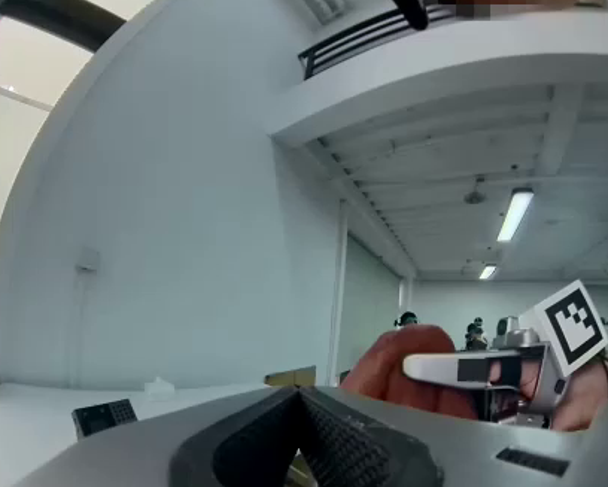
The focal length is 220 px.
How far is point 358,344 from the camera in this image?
281.5 cm

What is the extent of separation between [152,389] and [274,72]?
233.7 centimetres

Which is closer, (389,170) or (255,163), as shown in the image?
(255,163)

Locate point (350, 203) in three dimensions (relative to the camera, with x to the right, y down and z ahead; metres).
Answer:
(0.505, -0.439, 2.422)

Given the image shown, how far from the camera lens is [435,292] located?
434.3 centimetres

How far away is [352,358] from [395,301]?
2.209 metres

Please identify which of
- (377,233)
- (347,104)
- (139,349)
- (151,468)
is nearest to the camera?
(151,468)

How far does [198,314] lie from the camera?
3.286 feet

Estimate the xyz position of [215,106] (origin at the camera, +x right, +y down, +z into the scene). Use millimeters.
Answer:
(-521, -849, 1230)

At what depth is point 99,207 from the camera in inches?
27.88

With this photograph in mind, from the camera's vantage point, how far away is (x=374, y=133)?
5.773ft

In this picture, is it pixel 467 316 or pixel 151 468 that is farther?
pixel 467 316

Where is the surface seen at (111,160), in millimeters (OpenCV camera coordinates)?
(-805, -385, 757)

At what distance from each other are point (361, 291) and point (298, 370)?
1733mm

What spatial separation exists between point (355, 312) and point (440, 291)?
268.4 centimetres

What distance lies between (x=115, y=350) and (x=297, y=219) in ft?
4.671

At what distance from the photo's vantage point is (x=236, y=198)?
50.73 inches

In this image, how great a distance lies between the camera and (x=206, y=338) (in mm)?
1006

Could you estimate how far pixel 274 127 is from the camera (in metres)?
1.590

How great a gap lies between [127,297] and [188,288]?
0.287 meters

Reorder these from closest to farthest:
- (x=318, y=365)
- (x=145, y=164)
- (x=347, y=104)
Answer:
(x=145, y=164)
(x=347, y=104)
(x=318, y=365)

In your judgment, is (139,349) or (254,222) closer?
(139,349)

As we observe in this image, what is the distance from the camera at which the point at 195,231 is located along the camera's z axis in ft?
3.471
